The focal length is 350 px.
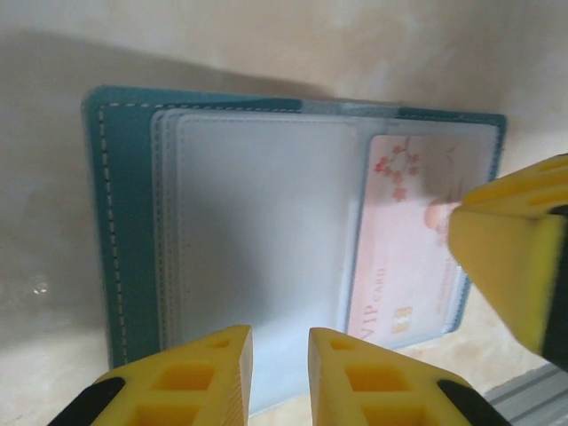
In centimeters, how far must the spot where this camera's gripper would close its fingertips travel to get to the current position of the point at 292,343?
3.5

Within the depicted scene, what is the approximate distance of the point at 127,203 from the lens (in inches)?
3.74

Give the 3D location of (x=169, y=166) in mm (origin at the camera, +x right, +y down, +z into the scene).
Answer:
(-29, -14, 95)

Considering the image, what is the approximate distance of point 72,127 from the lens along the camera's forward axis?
87mm

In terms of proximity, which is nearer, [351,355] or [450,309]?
[351,355]

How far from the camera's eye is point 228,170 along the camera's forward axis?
0.330 feet

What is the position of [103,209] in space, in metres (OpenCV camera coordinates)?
(-0.047, -0.002, 0.094)

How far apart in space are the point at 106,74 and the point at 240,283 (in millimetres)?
70

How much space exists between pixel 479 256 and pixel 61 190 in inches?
4.49

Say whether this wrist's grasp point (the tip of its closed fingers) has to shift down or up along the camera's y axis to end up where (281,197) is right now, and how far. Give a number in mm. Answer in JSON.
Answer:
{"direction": "up", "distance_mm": 40}

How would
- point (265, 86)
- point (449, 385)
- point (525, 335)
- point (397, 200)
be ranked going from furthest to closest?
point (397, 200), point (265, 86), point (525, 335), point (449, 385)

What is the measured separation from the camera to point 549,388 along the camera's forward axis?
25.4 centimetres

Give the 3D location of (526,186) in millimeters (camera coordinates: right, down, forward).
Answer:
(76, -9, 105)

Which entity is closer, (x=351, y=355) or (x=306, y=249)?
(x=351, y=355)

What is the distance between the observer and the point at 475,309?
18.4 cm

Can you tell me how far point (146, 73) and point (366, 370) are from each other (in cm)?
8.9

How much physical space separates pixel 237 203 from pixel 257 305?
0.118 ft

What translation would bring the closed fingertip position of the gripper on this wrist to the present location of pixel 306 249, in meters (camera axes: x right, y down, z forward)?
(0.009, -0.023, 0.024)

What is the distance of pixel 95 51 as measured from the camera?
8.5 cm

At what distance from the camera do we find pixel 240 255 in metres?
0.109

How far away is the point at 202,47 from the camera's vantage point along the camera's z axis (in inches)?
3.71

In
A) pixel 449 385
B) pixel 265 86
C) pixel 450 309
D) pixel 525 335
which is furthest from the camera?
pixel 450 309

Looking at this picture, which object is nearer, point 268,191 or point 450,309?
point 268,191

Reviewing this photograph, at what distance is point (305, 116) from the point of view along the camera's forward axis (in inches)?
4.15

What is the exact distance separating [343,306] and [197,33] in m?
0.102

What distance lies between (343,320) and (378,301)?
0.017 m

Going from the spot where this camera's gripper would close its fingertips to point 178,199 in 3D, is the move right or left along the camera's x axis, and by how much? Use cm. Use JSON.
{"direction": "left", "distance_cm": 2.9}
